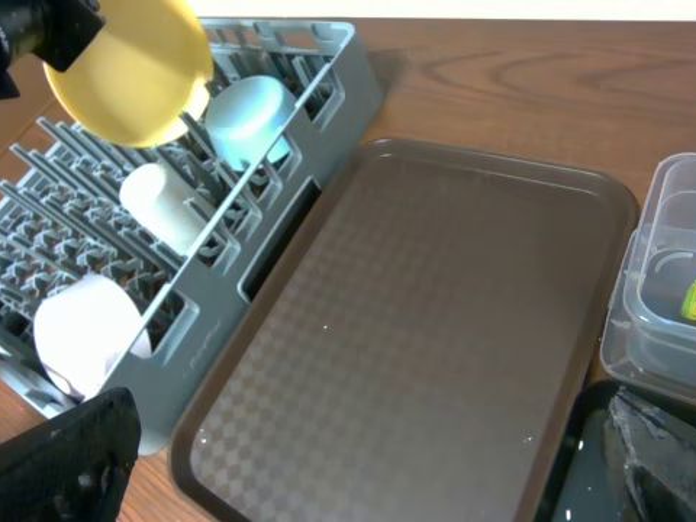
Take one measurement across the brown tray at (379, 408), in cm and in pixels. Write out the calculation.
Real size ≈ 29.9 cm
Edges: (260, 292), (571, 406)
Size in the image = √((571 − 260)² + (406 − 292)²) = 331 px
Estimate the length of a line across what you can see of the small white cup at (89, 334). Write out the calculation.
Real size ≈ 9.5 cm
Edges: (43, 363), (135, 307)
Size in the image = √((135 − 43)² + (363 − 307)²) = 108 px
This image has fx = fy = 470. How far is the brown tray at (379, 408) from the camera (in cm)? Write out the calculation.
Distance = focal length × real size / size in the image = 470 × 29.9 / 331 = 42.5 cm
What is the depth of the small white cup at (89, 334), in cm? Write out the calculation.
Distance = focal length × real size / size in the image = 470 × 9.5 / 108 = 41.3 cm
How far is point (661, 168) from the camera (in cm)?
31.4
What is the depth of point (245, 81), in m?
0.532
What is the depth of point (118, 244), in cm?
54.4
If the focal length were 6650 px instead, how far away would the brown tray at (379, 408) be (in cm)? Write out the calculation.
Distance = focal length × real size / size in the image = 6650 × 29.9 / 331 = 600.7 cm
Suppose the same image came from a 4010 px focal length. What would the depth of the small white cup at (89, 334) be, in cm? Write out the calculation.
Distance = focal length × real size / size in the image = 4010 × 9.5 / 108 = 352.7 cm
